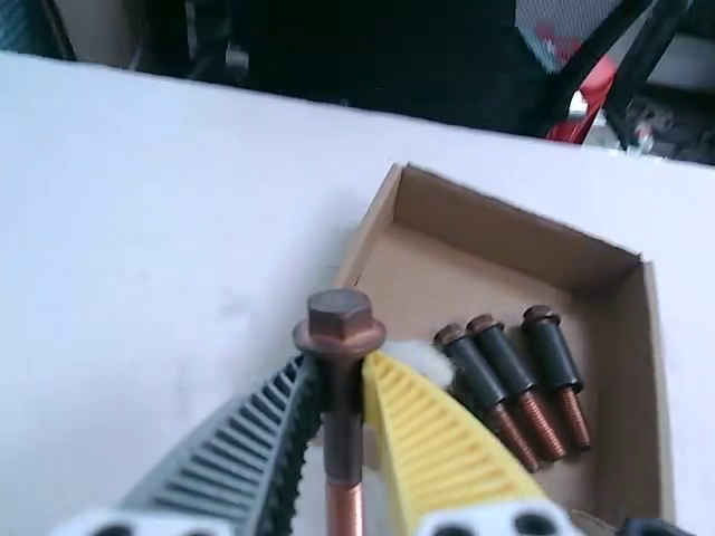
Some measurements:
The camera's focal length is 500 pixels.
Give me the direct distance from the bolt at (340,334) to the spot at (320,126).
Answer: Approx. 296 millimetres
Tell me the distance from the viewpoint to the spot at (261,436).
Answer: Approx. 93 millimetres
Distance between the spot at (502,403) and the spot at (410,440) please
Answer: Approx. 159 millimetres
